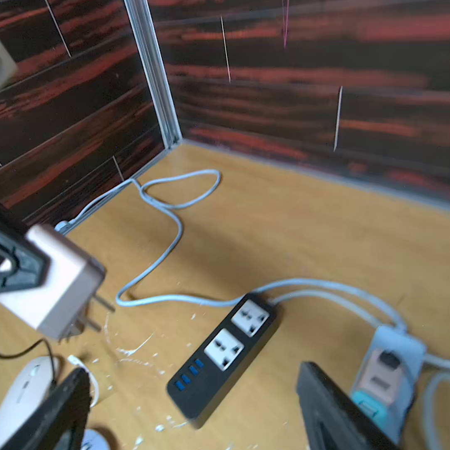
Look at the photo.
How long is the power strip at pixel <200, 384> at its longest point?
15.4 cm.
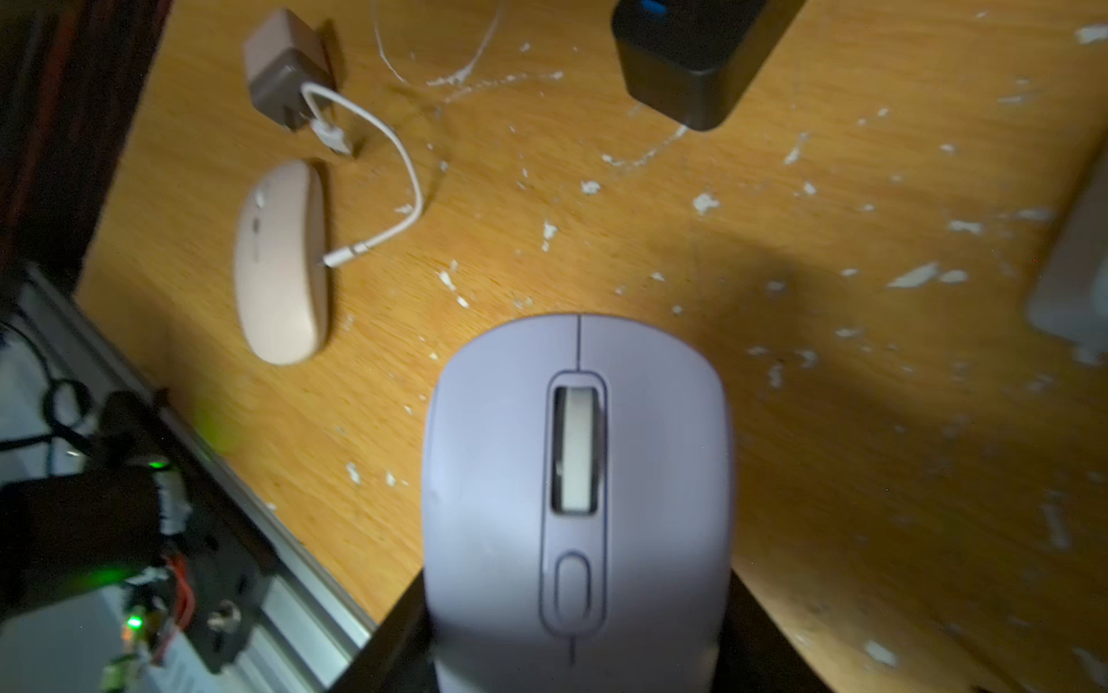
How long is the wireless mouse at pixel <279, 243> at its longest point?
10.5 cm.
